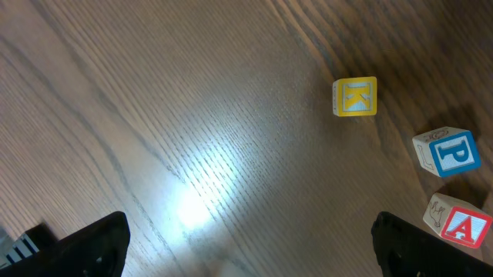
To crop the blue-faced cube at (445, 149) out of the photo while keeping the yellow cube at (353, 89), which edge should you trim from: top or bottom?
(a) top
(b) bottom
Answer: (b)
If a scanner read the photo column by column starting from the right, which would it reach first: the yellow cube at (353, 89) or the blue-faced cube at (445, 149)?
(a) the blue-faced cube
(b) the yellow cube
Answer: (a)
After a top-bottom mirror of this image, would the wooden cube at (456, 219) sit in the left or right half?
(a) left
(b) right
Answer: (b)
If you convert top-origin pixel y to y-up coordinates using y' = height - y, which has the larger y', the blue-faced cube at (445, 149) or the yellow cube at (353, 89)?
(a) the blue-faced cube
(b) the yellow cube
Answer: (b)
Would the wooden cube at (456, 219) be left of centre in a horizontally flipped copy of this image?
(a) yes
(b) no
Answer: (a)
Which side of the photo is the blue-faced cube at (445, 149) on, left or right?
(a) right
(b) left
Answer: (a)
